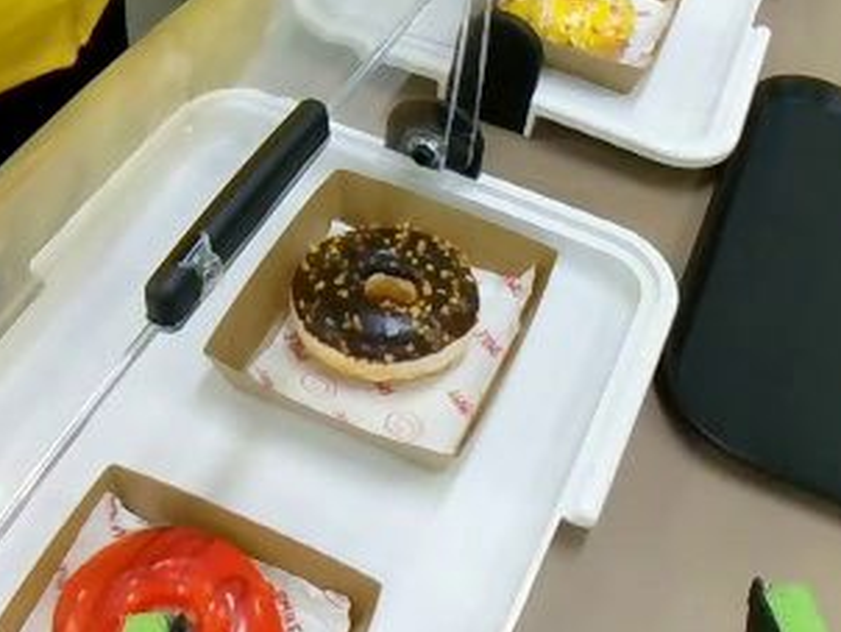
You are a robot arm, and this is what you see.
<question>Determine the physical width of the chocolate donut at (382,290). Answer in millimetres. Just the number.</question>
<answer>91</answer>
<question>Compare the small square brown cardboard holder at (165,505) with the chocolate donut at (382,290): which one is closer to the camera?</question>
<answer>small square brown cardboard holder</answer>
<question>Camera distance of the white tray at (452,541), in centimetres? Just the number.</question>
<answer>44.6</answer>
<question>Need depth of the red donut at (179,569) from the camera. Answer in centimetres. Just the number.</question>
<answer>38.6</answer>
